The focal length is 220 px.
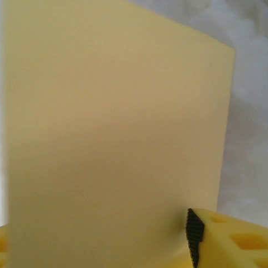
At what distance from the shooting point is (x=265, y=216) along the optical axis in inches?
4.52

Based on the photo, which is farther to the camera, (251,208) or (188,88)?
(251,208)

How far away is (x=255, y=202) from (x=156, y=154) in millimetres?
70

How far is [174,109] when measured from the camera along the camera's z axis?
85 mm

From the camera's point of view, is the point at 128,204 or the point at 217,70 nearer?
the point at 128,204

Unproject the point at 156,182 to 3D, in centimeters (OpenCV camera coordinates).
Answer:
(0.9, 1.8, 8.4)

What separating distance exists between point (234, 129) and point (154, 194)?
0.056 m

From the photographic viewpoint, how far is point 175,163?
9.0cm

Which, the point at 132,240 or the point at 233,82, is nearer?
the point at 132,240

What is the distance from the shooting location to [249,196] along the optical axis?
0.373 ft

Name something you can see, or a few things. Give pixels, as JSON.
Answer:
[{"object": "paper plane", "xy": [117, 128]}]

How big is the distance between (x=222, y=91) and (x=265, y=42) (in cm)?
3.1

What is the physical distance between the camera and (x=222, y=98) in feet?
0.341

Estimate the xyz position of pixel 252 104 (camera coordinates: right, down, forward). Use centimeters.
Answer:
(5.8, -1.4, 10.7)

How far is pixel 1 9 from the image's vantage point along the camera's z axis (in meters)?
0.107

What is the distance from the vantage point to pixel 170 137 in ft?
0.282

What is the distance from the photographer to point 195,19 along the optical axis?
103mm

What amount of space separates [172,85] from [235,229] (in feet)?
0.176
